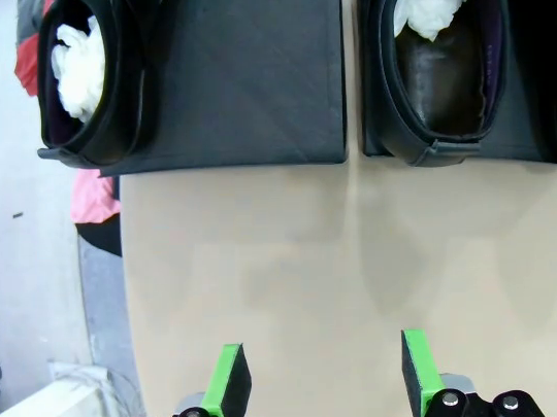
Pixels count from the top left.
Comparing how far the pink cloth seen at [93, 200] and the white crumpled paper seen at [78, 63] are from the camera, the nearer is the white crumpled paper.
